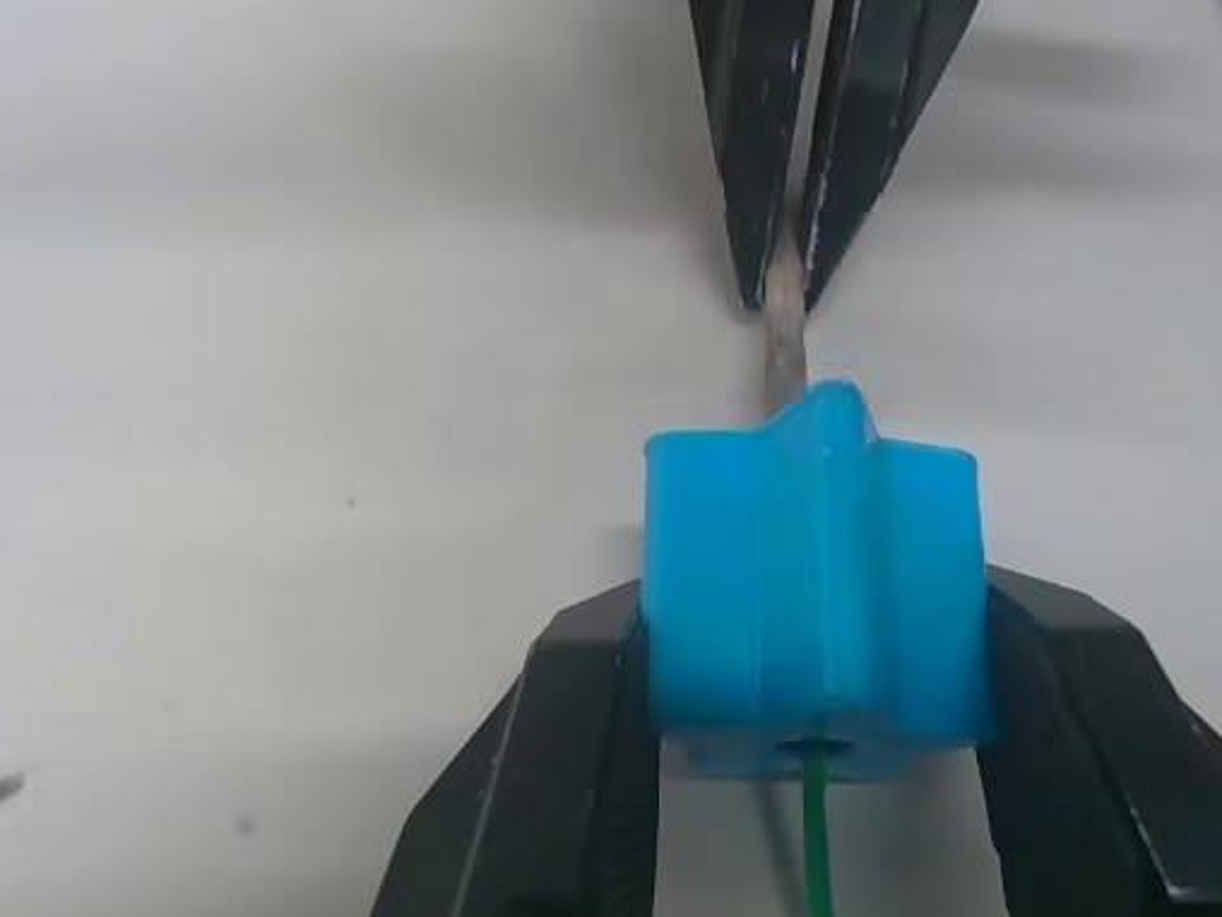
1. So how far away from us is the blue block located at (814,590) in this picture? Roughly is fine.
The depth is 8 cm.
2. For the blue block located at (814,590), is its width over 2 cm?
Yes.
